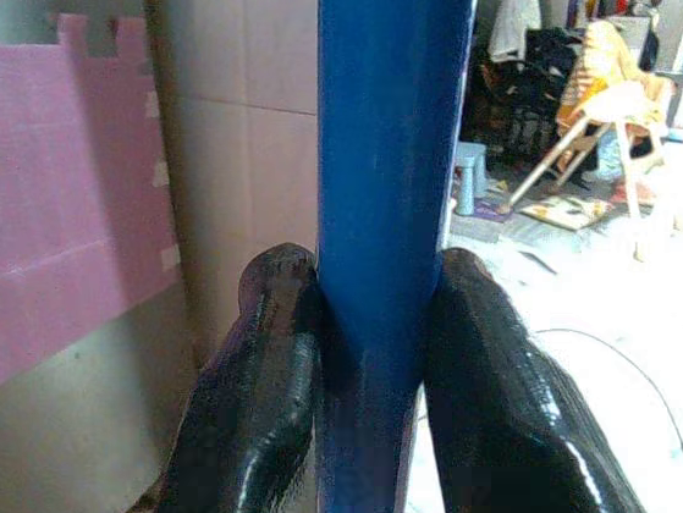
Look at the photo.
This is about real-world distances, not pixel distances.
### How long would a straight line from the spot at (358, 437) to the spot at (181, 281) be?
82.2 cm

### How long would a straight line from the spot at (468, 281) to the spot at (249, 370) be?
3.9 cm

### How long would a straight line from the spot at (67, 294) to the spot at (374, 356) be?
68.1 cm

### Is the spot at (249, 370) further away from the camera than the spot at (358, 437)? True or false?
false

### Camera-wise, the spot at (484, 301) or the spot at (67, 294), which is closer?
the spot at (484, 301)

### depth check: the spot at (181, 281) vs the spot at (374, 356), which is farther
the spot at (181, 281)

